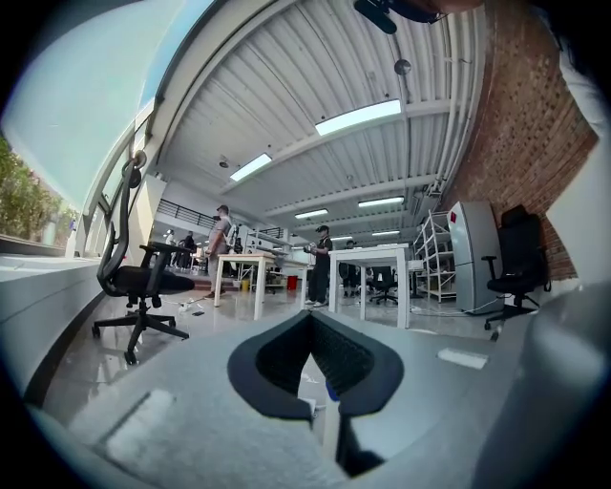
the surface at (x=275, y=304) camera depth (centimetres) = 239
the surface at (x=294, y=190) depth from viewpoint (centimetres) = 388
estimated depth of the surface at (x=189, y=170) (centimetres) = 284
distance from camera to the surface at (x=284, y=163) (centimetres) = 288
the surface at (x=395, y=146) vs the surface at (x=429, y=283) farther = surface at (x=429, y=283)
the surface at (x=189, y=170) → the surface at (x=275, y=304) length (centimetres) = 379
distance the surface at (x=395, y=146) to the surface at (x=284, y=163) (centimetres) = 225
